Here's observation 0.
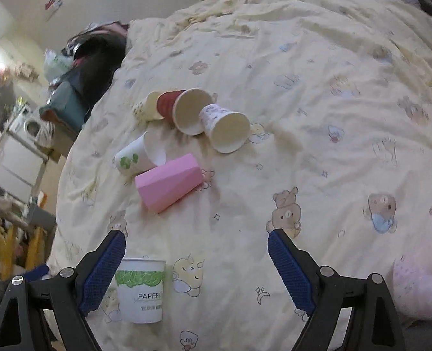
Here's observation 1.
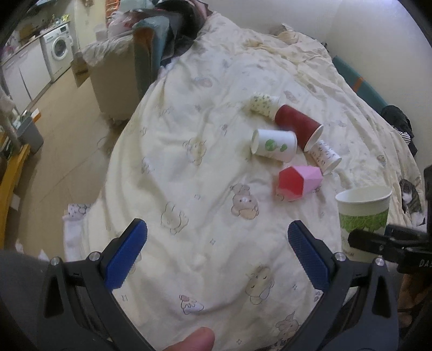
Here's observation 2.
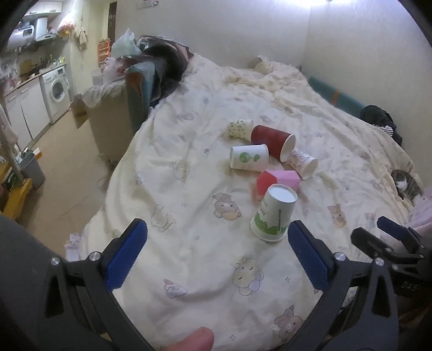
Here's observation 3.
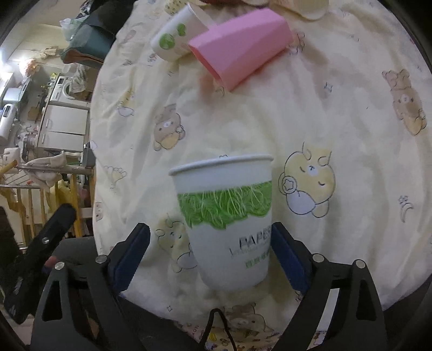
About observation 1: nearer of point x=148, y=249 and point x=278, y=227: Point x=148, y=249
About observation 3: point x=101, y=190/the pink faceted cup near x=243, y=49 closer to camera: The pink faceted cup near x=243, y=49
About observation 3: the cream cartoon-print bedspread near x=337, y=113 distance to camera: 10 centimeters
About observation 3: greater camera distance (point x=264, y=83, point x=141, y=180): Point x=141, y=180
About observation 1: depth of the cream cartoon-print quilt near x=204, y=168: 30 centimeters
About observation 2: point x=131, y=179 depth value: 30 centimeters
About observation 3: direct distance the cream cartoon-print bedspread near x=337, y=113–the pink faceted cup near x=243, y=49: 10 centimeters
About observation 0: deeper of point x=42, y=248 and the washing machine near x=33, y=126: The washing machine near x=33, y=126
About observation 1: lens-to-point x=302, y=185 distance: 27 centimeters
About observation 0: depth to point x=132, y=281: 19 centimeters
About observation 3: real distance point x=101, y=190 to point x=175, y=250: 19 centimeters
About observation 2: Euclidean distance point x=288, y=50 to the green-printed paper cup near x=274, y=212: 194 centimeters
